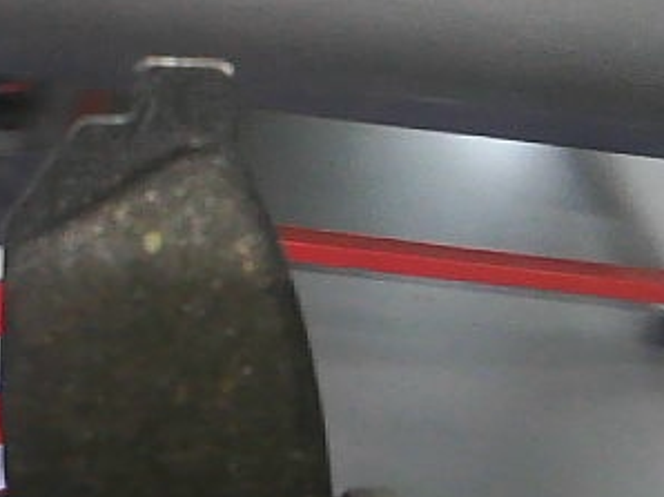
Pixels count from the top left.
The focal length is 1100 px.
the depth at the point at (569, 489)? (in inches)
The depth is 64.7 in.
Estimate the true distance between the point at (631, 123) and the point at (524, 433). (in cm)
About 91.8 cm.
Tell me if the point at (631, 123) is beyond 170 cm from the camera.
no
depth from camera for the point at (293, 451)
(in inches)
Roughly 4.6 in.
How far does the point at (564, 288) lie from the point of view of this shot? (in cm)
Close to 183.4 cm.
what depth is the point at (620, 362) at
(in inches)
That's 74.1 in.
